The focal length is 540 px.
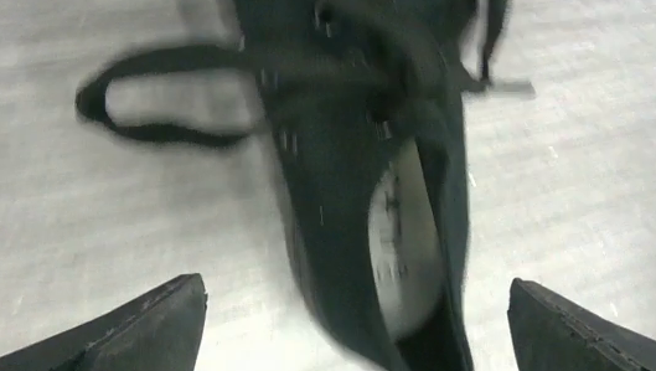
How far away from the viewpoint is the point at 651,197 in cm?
27.1

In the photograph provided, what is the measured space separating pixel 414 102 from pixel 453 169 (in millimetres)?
31

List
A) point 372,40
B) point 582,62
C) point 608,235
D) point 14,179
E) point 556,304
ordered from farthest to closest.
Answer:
point 608,235, point 582,62, point 14,179, point 372,40, point 556,304

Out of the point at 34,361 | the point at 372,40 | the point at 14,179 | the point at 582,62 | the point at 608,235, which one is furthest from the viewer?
the point at 608,235

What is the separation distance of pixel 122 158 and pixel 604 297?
247 millimetres

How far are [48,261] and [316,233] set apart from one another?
0.10 m

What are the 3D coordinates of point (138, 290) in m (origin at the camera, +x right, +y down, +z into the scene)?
(-0.074, 0.041, 0.212)

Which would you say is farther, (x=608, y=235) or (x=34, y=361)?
(x=608, y=235)

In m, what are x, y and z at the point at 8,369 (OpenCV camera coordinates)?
(-0.050, 0.029, 0.085)

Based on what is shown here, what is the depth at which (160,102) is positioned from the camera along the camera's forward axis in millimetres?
201

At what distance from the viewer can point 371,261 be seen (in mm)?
164

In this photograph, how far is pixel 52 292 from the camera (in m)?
0.20

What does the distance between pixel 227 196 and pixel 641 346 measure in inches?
6.25

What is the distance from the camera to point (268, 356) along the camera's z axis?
23.2cm

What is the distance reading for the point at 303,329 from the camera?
233 mm

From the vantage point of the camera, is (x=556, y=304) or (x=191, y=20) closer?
(x=556, y=304)

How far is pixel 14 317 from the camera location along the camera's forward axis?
20.2 cm

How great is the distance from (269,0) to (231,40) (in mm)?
41

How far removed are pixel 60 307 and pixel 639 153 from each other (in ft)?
0.89

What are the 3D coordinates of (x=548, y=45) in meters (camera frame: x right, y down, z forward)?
(0.099, -0.062, 0.237)

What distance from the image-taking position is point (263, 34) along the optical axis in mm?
168

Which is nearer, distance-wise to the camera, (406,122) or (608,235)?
(406,122)

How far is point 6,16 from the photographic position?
0.18m
